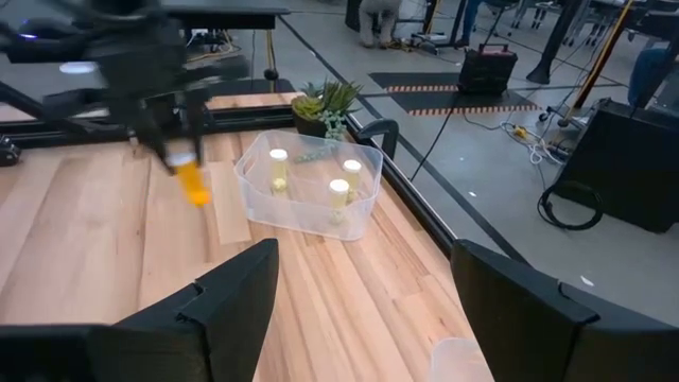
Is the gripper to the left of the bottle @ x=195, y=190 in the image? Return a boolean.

false

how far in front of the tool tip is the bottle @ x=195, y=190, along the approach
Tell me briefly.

Approx. 10.1 inches.

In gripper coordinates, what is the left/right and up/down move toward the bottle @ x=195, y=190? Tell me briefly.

Go 6.5 inches to the left and 2.9 inches down.

